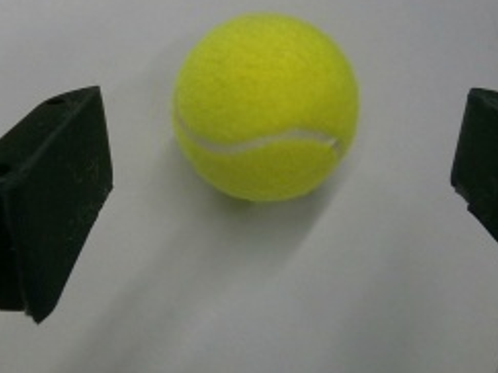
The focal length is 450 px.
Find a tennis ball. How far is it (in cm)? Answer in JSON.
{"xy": [265, 107], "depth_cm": 13.0}
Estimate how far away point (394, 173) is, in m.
0.20
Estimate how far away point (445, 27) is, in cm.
25.6
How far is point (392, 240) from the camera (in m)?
0.18
